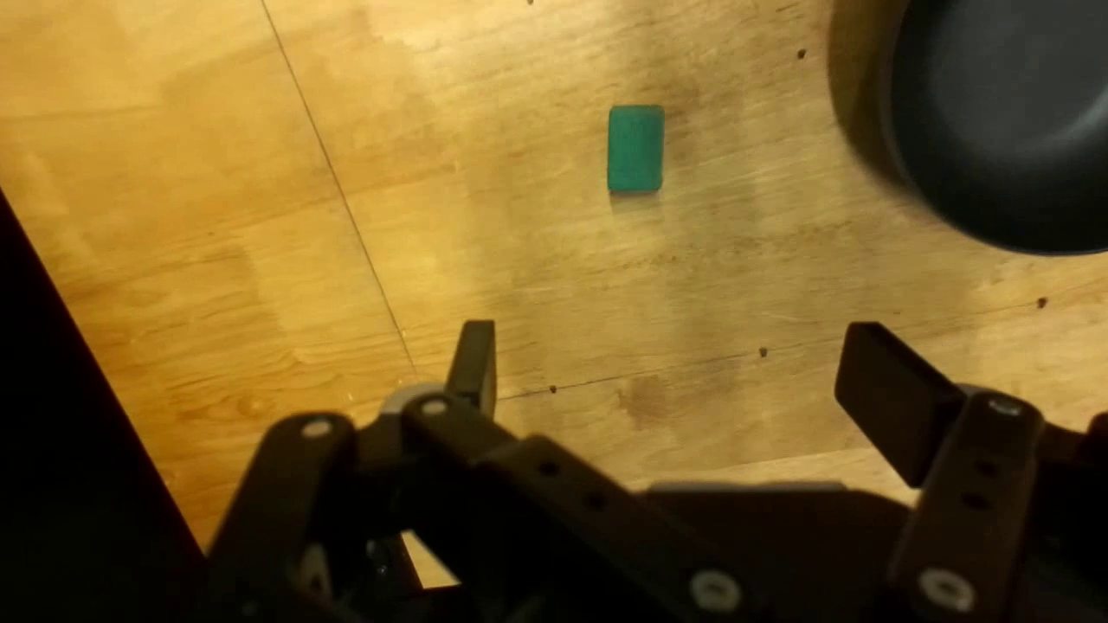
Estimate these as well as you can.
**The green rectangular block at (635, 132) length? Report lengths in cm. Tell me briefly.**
around 4.5 cm

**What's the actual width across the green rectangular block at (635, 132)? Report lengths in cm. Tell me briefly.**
Just about 2.8 cm.

